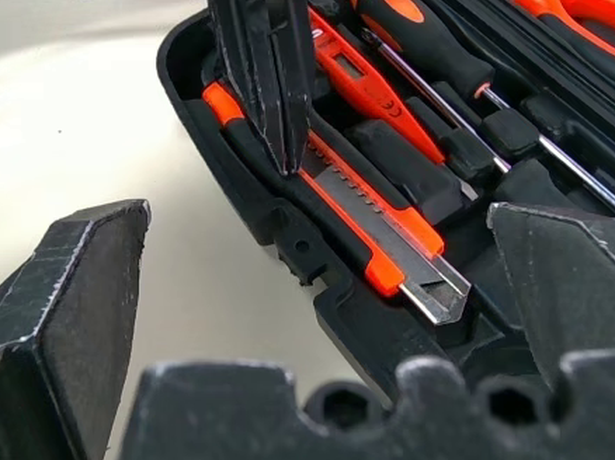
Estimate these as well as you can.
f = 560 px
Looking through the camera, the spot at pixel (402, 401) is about 0.051 metres away.
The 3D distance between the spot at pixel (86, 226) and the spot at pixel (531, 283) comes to 0.069 metres.
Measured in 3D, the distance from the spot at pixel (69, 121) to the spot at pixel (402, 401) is 0.235 metres.
